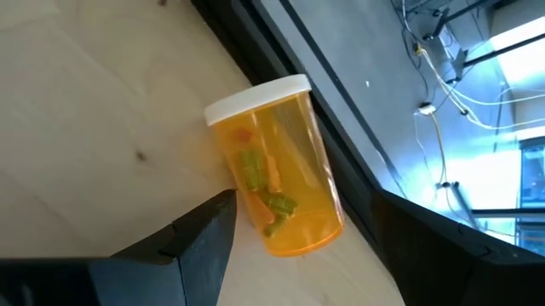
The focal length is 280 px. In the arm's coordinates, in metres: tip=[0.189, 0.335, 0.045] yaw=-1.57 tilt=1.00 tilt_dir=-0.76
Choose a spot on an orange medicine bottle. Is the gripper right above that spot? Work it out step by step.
Orange medicine bottle: at (277, 171)
Where the gripper would land: (293, 204)
Gap right in the picture ≈ -0.007 m
Gap up in the picture ≈ 0.012 m
Picture right, in the arm's axes = (cos(yaw), sin(yaw)) = (cos(-1.57), sin(-1.57)) = (0.001, -1.000)
Picture up, in the arm's axes = (-sin(yaw), cos(yaw)) = (1.000, 0.001)
Move = gap right · picture right + gap up · picture up = -0.007 · (0.001, -1.000) + 0.012 · (1.000, 0.001) = (0.012, 0.007) m
Goal = tip + move = (0.189, 0.335) + (0.012, 0.007) = (0.201, 0.342) m
Length of the move = √(0.012² + 0.007²) = 0.014 m
Lined up (within 0.02 m)? 0.014 < 0.02, so yes
